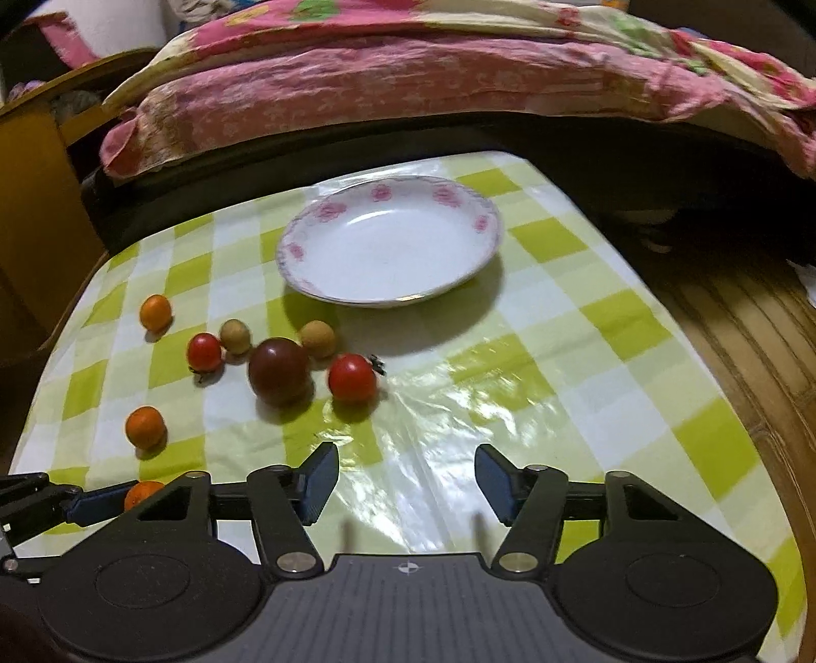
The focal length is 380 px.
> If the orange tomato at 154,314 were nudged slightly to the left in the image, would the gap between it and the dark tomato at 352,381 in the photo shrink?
no
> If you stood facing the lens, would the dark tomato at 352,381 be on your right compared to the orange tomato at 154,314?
no
